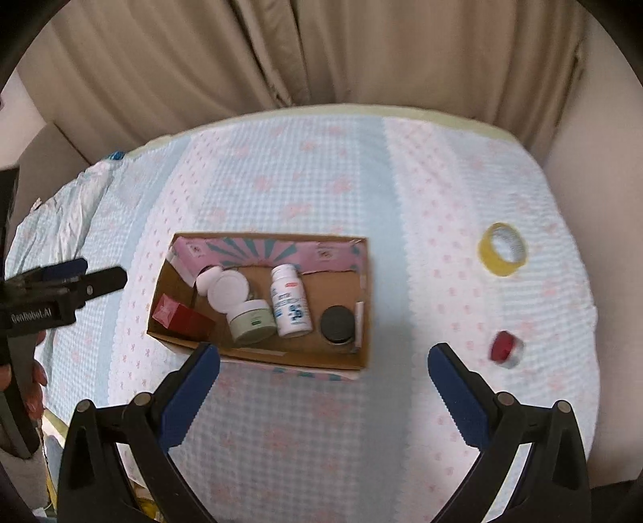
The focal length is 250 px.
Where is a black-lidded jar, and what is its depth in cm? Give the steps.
Pixel: (338, 324)
Edges: (337, 305), (337, 344)
Apparent size = 344 - 305 = 39 px
True size ~ 5.2 cm
Distance from the camera = focal length * true size / apparent size = 250 * 5.2 / 39 = 33.3 cm
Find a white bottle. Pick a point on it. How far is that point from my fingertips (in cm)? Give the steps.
Where the fingertips would meet: at (322, 343), depth ~ 12.9 cm
White bottle: at (289, 305), depth ~ 31.5 cm
Forward = object depth - fingertip depth = 31.5 - 12.9 = 18.6 cm
Right of the fingertips ~ -4.0 cm
Down from the fingertips ~ 0.3 cm
Total distance = sqrt(forward**2 + right**2 + down**2) = sqrt(18.6**2 + (-4.0)**2 + 0.3**2) = 19.0 cm
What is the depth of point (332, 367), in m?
0.246
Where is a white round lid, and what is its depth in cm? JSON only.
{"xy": [228, 292], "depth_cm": 31.9}
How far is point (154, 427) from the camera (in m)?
0.054
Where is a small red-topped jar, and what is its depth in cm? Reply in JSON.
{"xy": [506, 349], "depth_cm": 26.1}
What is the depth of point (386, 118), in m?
0.502
